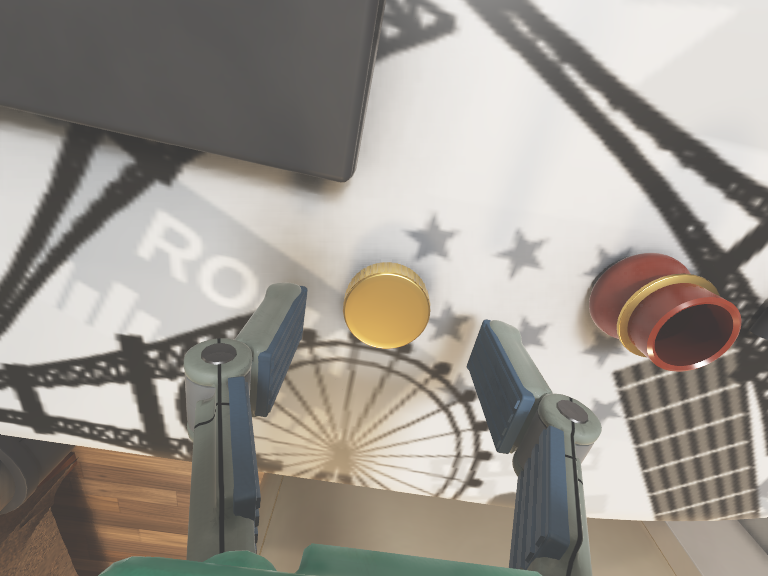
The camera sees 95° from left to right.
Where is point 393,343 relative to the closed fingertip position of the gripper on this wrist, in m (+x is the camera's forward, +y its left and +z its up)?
(0.028, -0.002, -0.005)

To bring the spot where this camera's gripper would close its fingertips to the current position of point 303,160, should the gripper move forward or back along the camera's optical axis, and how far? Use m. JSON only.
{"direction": "back", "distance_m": 0.020}

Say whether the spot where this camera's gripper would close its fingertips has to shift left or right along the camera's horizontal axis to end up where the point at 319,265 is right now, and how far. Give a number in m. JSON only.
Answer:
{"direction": "left", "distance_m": 0.030}

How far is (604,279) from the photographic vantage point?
14.7 cm

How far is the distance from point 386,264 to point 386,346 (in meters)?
0.036

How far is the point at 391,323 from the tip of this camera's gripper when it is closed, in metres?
0.024

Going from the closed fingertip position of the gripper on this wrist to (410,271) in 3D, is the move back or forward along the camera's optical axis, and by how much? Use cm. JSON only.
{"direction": "forward", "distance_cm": 2.4}

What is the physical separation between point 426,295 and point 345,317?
0.035m

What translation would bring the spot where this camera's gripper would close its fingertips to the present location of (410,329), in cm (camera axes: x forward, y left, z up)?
(2.5, -0.9, 0.2)

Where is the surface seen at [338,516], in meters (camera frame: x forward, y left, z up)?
(0.641, 0.082, -0.413)

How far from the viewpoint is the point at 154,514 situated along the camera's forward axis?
1.436 meters

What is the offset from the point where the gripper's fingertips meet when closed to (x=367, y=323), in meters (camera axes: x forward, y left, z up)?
(0.024, 0.010, 0.004)

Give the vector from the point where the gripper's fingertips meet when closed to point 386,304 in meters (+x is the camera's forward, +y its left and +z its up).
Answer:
(0.020, 0.002, 0.012)

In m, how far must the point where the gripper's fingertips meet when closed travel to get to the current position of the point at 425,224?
0.050

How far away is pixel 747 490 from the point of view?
209 mm

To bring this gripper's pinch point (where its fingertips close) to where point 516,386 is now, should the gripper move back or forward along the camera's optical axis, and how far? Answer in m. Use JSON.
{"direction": "back", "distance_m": 0.026}

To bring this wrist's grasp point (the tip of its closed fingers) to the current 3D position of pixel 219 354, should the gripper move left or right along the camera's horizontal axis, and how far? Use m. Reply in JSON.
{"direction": "left", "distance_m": 0.042}

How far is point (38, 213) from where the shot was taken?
5.63 inches

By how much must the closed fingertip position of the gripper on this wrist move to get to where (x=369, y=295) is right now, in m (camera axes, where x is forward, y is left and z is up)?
(0.018, 0.008, 0.016)

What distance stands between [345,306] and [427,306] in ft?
0.111
